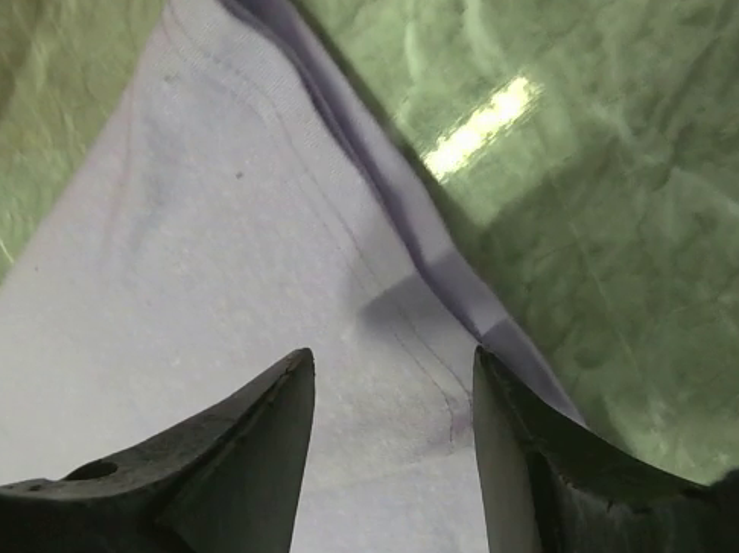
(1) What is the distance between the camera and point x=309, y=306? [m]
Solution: 0.174 m
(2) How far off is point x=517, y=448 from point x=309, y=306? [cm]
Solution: 9.9 cm
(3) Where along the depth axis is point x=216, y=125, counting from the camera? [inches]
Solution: 6.4 in
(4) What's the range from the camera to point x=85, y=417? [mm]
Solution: 273 mm
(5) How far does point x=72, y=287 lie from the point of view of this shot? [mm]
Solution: 228 mm
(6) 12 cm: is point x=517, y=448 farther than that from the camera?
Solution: nope
